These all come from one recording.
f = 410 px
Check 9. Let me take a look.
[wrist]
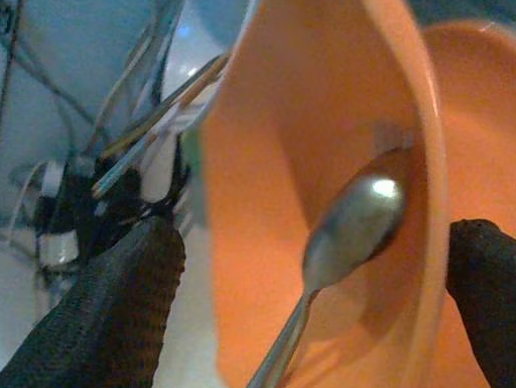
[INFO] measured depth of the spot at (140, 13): 503 mm
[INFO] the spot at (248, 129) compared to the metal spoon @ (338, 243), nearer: the metal spoon @ (338, 243)
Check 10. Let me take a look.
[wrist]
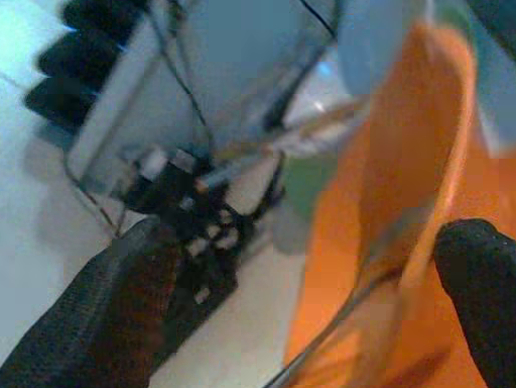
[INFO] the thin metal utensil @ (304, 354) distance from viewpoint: 186 mm
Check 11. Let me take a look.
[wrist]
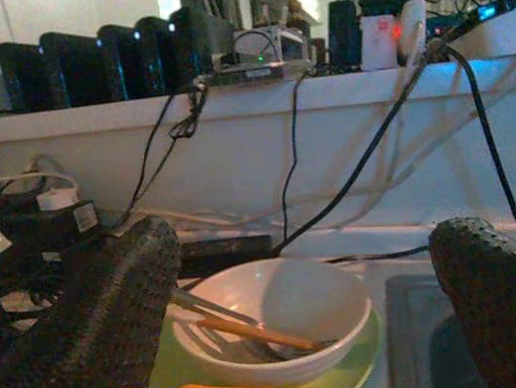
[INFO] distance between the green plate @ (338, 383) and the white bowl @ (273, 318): 89 mm
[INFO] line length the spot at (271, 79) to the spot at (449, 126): 202 mm
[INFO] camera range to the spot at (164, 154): 571 mm
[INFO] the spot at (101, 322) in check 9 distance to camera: 66 mm
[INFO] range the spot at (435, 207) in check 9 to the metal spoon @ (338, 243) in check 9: 38 mm
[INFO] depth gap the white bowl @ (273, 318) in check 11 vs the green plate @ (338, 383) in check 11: 67 mm
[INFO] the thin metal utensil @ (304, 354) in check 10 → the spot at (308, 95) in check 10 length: 271 mm
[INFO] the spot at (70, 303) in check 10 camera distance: 69 mm
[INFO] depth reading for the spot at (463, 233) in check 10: 88 mm
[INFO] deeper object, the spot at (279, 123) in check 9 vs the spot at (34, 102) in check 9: the spot at (34, 102) in check 9
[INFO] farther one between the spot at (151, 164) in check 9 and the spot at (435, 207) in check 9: the spot at (151, 164) in check 9
